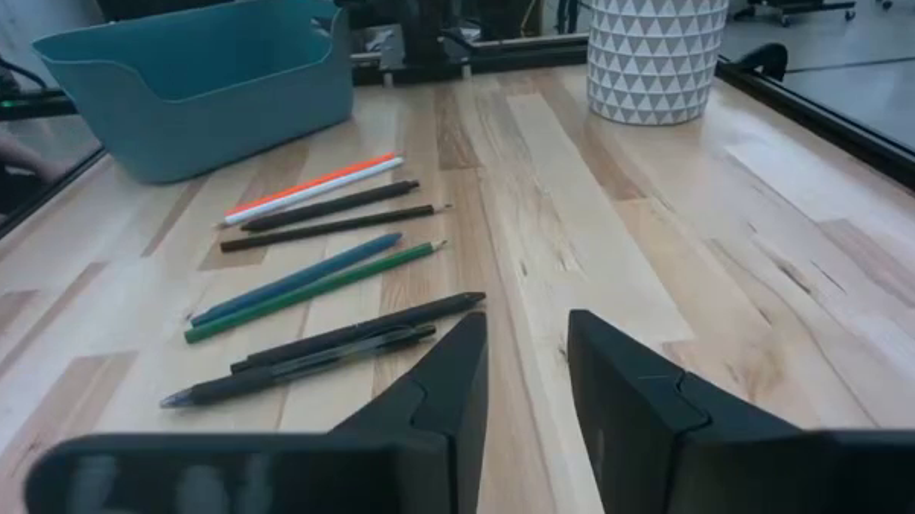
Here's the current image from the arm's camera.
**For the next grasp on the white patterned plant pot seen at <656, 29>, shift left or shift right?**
right

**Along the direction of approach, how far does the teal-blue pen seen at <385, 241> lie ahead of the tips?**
24 centimetres

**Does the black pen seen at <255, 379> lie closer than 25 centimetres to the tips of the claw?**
yep

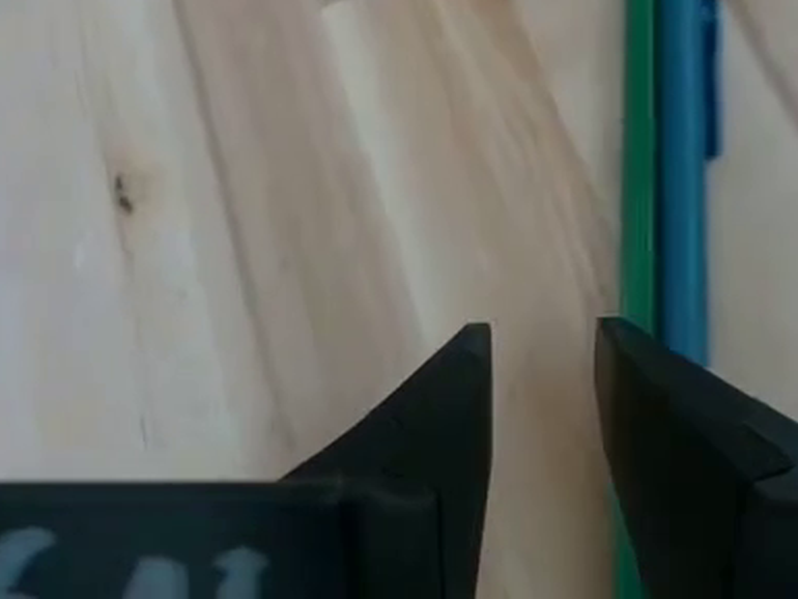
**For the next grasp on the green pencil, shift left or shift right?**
right

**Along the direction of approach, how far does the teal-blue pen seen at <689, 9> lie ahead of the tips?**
5 centimetres

